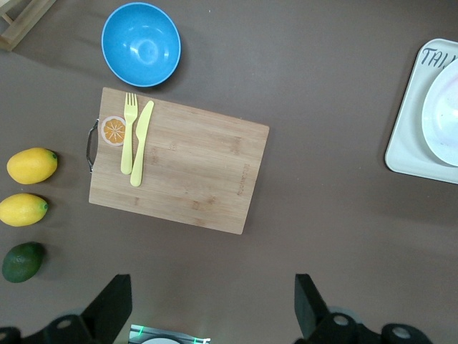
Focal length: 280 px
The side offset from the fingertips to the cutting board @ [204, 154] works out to 4.5 centimetres left.
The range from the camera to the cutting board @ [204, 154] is 56.0 centimetres.
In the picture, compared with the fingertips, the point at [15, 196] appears higher.
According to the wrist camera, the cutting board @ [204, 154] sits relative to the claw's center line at 6.9 centimetres up.
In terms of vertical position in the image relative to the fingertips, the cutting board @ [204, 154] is further up.
